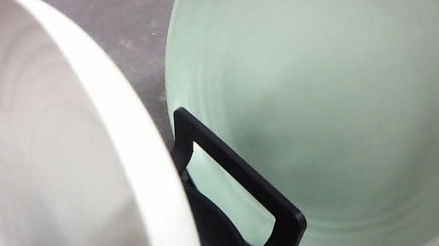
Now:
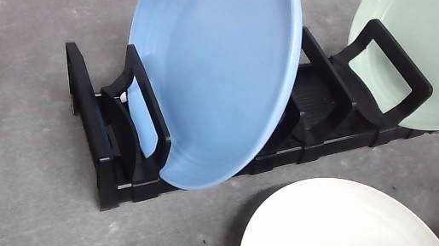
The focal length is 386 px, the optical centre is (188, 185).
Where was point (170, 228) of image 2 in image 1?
out of view
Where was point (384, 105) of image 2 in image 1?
[255, 237]
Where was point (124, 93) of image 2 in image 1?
out of view
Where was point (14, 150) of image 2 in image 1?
out of view
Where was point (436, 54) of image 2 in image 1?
[300, 131]
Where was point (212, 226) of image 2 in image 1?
out of view
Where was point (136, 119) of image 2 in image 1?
out of view
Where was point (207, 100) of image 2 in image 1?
out of view
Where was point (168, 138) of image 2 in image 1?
out of view
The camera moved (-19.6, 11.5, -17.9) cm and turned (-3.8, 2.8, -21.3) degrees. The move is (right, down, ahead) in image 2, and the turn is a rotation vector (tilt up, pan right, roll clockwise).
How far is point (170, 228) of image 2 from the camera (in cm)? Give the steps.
Match in image 1: out of view, so can't triangulate
Estimated depth ≈ 34.5 cm
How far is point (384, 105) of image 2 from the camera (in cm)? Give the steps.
Match in image 1: (255, 237)
Lens distortion: small
Without the rotation = (255, 237) rotated by (3.8, -2.8, 21.3) degrees = (217, 228)
Shift in x = 217 - 384 = -167 px
Pixels from centre = 217 - 188 = 29 px
Depth = (focal length * move right - pixels from centre * move ahead) / shift = (386 * (-19.6) - 29 * (-17.9)) / (-167) = (-7565.6 - (-519.1)) / (-167) = -7046.5 / (-167) = 42.2 cm
